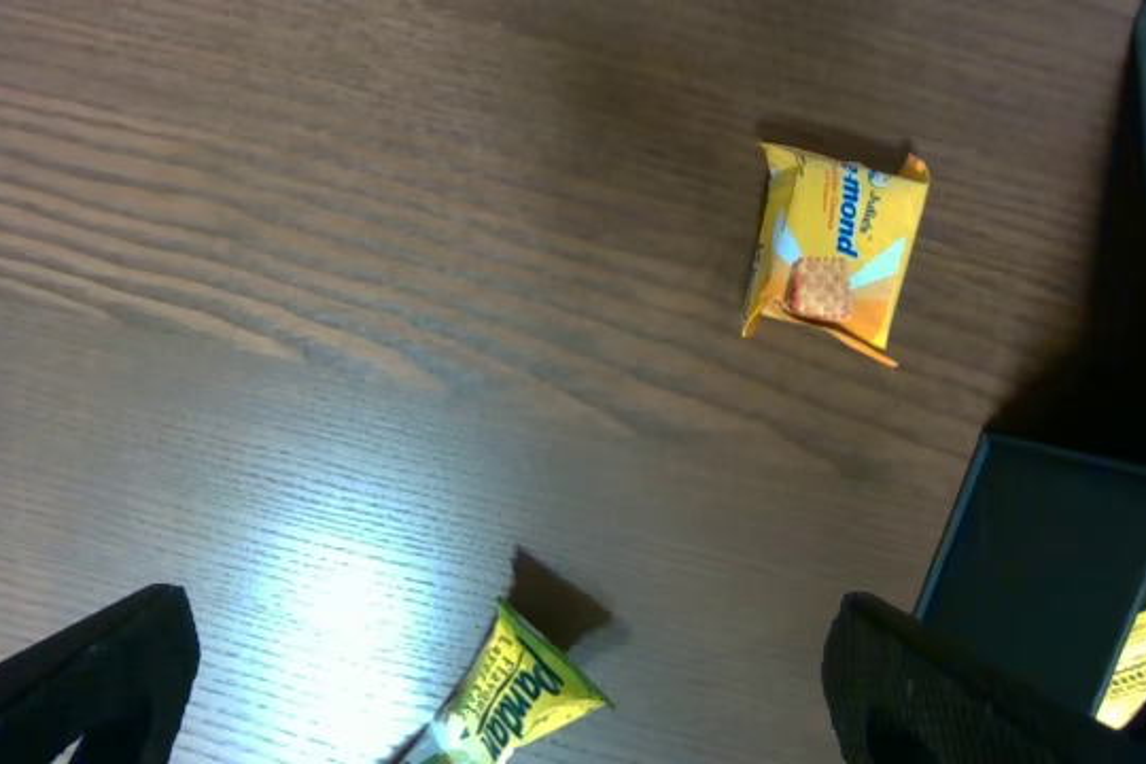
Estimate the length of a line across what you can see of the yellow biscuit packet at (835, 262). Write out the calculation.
Actual size ~ 5.9 cm
Endpoints: (827, 330), (847, 162)
Apparent size = sqrt((847 - 827)**2 + (330 - 162)**2) = 169 px
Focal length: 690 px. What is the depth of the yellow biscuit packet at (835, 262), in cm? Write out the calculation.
Depth = focal length * actual size / apparent size = 690 * 5.9 / 169 = 24.1 cm
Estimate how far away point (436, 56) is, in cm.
26.2
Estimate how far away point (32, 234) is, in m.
0.27
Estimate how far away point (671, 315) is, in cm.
27.1
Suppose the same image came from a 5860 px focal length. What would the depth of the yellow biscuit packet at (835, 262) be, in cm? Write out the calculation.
Depth = focal length * actual size / apparent size = 5860 * 5.9 / 169 = 204.6 cm
